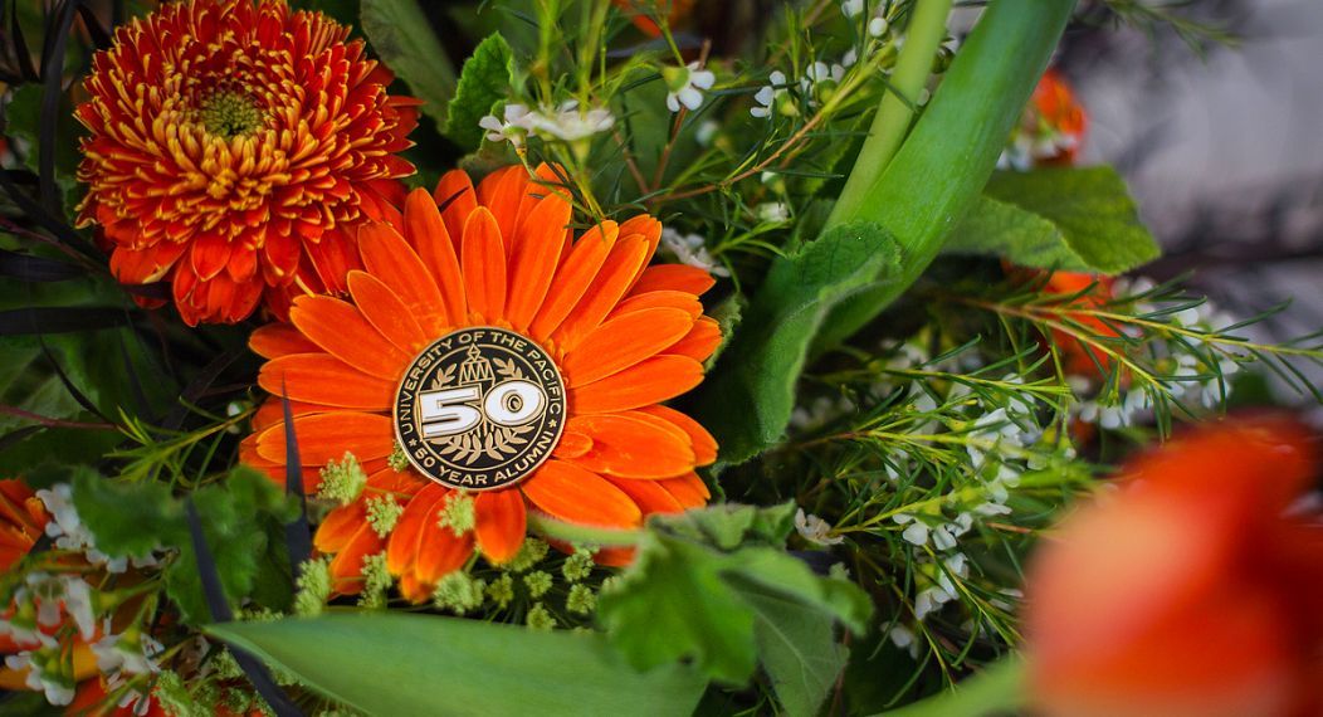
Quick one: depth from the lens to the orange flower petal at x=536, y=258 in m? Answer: About 0.22 m
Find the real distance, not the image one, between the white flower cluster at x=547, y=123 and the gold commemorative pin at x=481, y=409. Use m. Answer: About 0.05 m
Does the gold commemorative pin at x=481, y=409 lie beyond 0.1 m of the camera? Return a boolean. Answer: True
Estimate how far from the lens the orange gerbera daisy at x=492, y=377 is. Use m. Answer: About 0.22 m
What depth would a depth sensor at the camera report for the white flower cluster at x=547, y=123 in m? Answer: About 0.20 m
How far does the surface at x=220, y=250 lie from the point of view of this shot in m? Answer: About 0.21 m
